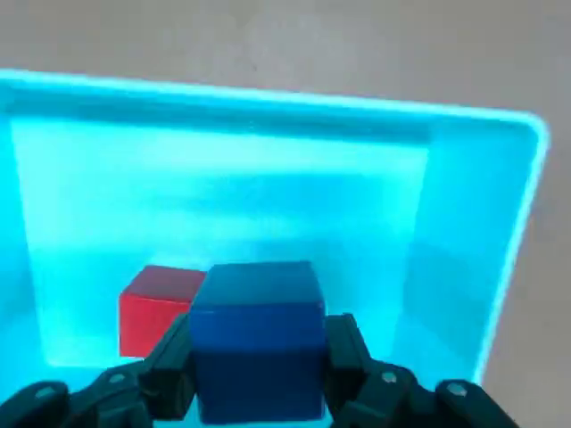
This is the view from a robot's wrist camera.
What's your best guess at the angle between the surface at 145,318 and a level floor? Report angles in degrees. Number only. 4
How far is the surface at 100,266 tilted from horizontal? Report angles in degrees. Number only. 1
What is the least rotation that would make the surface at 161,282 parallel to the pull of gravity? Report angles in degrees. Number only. 0
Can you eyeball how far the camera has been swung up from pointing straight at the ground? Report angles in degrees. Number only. 15
